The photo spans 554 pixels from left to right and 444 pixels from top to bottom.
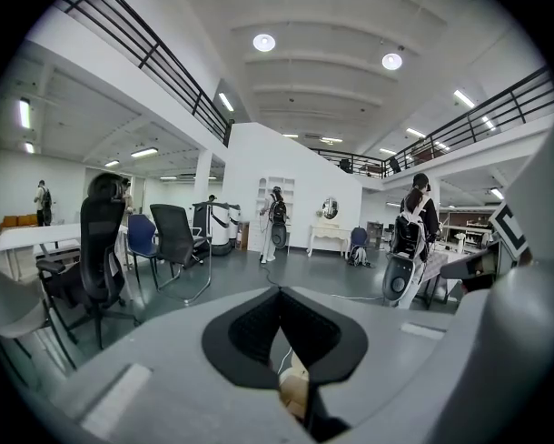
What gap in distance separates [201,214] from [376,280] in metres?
3.544

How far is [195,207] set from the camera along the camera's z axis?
2.528 meters

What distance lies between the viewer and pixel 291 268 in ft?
8.178

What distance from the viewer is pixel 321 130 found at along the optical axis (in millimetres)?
6956

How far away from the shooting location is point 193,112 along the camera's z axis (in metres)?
2.270

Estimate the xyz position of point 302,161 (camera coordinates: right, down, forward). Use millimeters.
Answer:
(719, -1686, 3614)

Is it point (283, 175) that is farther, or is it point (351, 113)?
point (351, 113)

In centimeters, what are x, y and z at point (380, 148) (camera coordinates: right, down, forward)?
(644.3, -457.8, 680.9)

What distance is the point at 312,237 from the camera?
335.8 cm

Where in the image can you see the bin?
[295, 387]

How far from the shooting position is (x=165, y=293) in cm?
122.0

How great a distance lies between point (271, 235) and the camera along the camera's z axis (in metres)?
2.547

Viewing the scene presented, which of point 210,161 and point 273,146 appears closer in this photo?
point 210,161

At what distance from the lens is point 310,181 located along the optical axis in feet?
11.879

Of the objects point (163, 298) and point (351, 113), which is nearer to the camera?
point (163, 298)

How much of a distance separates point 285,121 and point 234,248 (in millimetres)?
7202

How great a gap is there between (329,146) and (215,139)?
7.231 metres

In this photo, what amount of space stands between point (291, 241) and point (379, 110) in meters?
6.997
